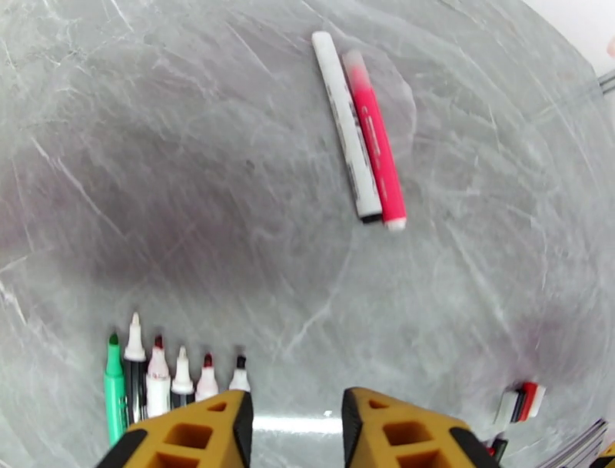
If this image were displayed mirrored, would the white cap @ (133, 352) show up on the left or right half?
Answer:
right
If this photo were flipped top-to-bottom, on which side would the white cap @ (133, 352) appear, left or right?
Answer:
left
